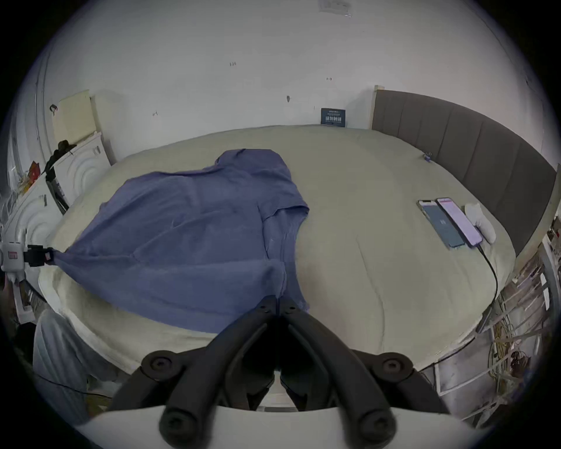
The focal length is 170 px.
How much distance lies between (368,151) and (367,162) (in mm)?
116

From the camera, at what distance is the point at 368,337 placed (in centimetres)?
13.9

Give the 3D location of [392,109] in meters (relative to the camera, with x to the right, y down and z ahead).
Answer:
(0.620, -0.638, 0.631)

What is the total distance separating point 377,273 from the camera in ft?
0.639

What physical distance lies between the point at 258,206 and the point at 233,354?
24.5cm

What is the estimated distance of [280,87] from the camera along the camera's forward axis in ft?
2.668

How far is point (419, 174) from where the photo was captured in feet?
1.228

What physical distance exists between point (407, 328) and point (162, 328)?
296 mm

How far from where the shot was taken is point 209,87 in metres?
0.762

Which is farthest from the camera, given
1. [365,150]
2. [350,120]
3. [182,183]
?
[350,120]

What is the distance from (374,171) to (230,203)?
14.92 inches

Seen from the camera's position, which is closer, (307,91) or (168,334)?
(168,334)

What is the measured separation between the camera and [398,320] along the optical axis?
0.477 ft

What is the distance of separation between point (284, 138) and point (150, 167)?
0.601 metres

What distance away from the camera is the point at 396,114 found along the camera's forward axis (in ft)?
2.003

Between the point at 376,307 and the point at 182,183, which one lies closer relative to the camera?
the point at 376,307

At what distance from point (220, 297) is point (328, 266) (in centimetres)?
14.0

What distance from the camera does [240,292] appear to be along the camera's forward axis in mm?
166

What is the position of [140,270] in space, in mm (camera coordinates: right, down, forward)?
(-199, 65, 176)

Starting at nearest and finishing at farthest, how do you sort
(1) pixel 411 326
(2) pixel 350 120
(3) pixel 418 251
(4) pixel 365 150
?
(1) pixel 411 326, (3) pixel 418 251, (4) pixel 365 150, (2) pixel 350 120

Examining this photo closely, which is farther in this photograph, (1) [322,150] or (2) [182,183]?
(1) [322,150]

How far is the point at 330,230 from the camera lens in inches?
10.10

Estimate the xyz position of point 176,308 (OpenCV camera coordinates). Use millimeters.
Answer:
(-124, 98, 155)
